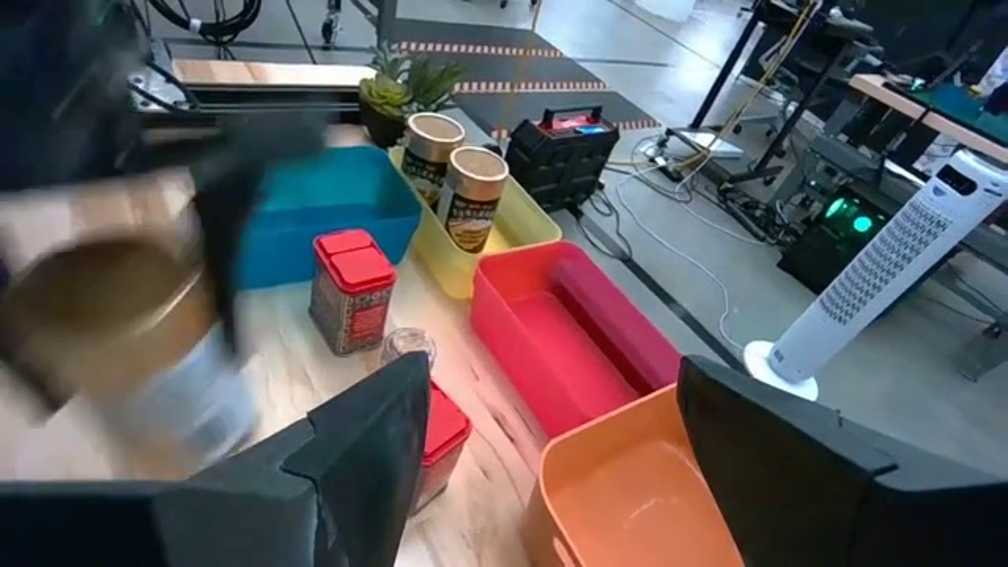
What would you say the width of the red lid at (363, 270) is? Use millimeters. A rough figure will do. 43
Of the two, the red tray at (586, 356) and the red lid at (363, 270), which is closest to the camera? red lid
